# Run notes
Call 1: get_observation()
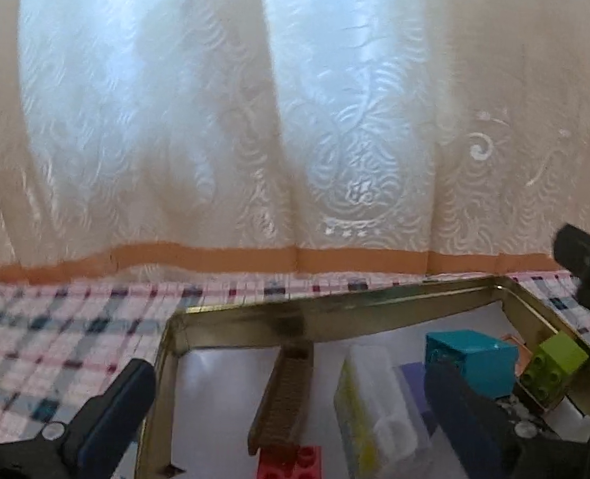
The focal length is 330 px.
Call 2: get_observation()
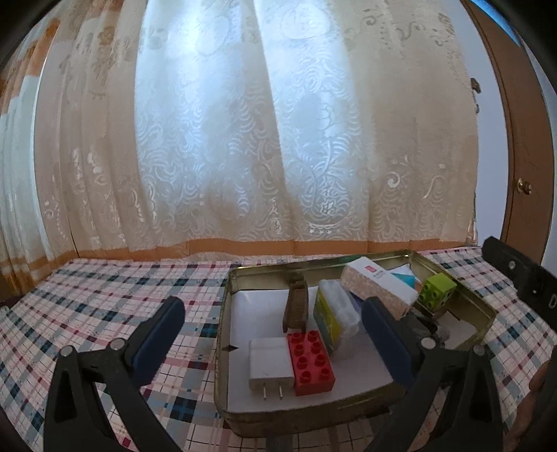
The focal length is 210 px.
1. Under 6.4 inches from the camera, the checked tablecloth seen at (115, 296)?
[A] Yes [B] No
B
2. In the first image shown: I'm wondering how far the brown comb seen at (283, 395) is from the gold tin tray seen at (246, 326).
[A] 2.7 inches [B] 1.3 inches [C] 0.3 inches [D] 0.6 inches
A
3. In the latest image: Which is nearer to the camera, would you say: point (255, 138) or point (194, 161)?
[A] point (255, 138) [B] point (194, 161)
A
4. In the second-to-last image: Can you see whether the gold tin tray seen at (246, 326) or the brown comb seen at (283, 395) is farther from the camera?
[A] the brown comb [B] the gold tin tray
B
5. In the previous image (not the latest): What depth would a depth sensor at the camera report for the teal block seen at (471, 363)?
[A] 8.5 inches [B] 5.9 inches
B
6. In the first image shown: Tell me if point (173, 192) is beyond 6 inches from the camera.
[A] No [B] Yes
B
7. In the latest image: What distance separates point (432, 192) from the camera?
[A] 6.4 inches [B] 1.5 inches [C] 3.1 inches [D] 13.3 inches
D
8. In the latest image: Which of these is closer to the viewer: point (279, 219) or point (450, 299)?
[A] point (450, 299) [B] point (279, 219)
A
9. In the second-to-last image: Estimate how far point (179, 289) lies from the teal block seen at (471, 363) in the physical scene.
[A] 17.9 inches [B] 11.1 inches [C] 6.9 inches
B
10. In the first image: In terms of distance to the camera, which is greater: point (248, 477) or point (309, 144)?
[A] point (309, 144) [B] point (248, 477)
A
